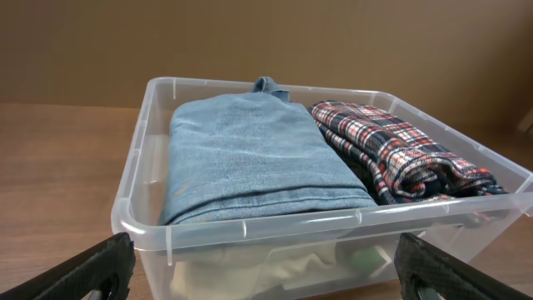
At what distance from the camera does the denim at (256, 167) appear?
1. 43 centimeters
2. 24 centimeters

2

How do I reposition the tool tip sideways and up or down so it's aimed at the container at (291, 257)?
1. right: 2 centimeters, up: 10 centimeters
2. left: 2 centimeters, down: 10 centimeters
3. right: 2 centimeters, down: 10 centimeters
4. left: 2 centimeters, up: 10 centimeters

3

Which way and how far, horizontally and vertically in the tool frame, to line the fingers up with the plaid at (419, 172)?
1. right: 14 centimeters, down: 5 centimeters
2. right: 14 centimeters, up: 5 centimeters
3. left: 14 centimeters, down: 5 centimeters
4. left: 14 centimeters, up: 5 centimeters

1

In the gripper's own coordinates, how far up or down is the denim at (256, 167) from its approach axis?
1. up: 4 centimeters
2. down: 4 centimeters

2

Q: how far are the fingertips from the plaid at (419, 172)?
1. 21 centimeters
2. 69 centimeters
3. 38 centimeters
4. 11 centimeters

1

